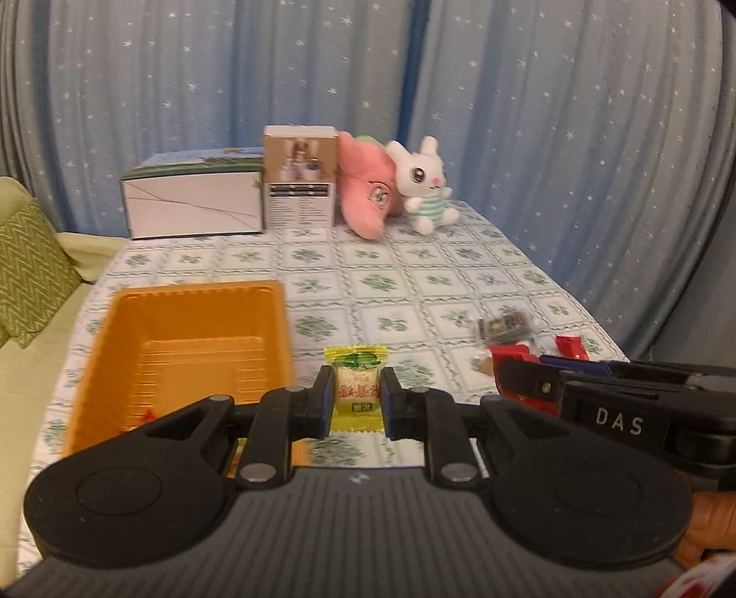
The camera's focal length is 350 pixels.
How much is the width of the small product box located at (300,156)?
It's about 0.132 m across.
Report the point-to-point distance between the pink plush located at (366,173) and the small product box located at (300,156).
Close to 0.136 m.
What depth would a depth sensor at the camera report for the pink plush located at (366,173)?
0.637 m from the camera.
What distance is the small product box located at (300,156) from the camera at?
Looks like 0.573 m.
